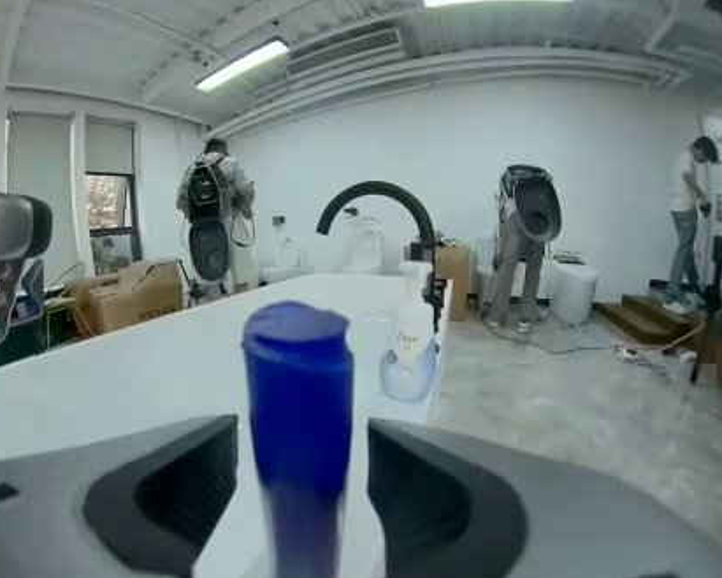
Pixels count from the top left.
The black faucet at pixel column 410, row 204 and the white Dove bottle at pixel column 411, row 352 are 0.24 metres apart.
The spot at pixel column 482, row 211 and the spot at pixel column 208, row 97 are 3.55 metres apart.
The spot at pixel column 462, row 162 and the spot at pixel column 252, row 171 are 2.80 metres apart.
